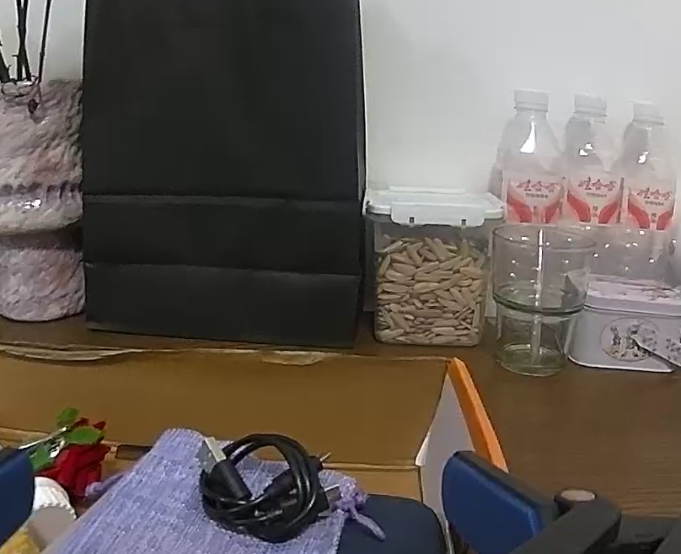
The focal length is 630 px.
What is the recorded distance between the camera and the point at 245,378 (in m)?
0.334

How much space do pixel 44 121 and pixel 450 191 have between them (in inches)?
15.26

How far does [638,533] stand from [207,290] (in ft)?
1.585

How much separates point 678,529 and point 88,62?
55.9 cm

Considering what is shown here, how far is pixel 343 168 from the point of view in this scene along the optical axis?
1.644 ft

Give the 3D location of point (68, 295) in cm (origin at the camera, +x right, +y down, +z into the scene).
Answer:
(-26.9, 1.7, 58.3)

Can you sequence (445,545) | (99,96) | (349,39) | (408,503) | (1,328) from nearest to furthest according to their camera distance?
(445,545)
(408,503)
(349,39)
(99,96)
(1,328)

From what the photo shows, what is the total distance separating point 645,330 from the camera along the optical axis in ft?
1.605

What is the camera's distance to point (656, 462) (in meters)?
0.354

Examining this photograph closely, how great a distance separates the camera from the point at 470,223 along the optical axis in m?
0.503

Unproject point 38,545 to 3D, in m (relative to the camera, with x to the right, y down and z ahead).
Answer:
(-0.120, 0.110, 0.217)

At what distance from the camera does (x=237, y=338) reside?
0.542 meters

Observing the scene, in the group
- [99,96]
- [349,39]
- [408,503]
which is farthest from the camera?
[99,96]

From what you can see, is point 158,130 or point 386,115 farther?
point 386,115

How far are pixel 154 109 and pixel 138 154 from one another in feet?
0.141

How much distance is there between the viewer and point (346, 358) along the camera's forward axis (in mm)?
329

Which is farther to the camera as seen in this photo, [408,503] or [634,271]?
[634,271]

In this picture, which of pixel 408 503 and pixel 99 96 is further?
pixel 99 96

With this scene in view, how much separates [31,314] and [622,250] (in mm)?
577

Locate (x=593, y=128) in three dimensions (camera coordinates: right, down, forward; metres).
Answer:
(0.248, -0.142, 0.561)

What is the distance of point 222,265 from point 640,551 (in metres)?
0.478

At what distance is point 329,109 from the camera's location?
49.1 centimetres

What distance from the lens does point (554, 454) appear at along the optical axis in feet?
1.205
